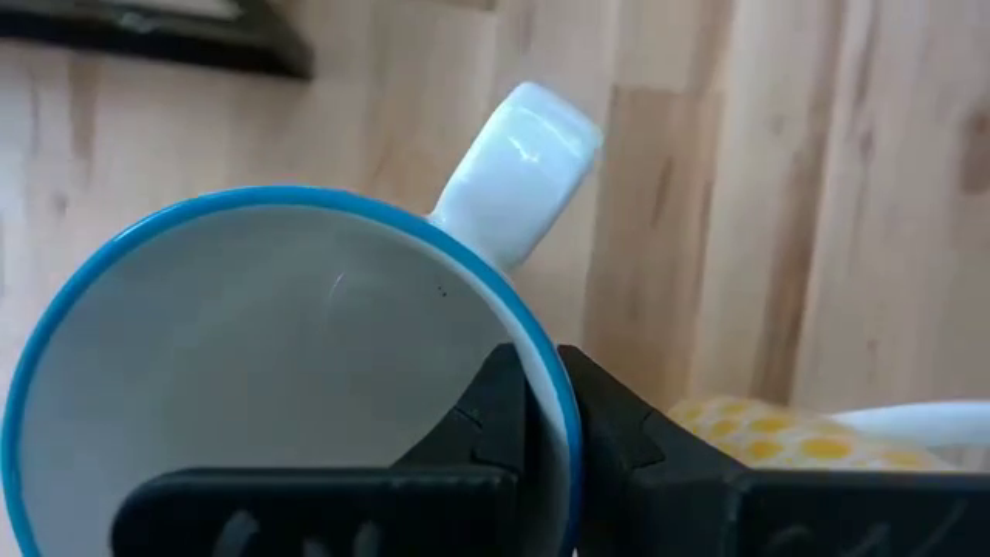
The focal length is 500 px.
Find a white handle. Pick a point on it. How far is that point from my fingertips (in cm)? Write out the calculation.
Where the fingertips would meet: at (544, 370), depth ≈ 11.0 cm
White handle: at (523, 167), depth ≈ 7.7 cm
Ahead = object depth - fingertip depth = 7.7 - 11.0 = -3.3 cm
Right of the fingertips ≈ -0.6 cm
Down from the fingertips ≈ -3.7 cm
Straight-line distance = √(ahead² + right² + down²) = √((-3.3)² + (-0.6)² + (-3.7)²) = 5.0 cm
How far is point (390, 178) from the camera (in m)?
0.181
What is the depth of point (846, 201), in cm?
19.5
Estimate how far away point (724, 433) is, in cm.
16.4
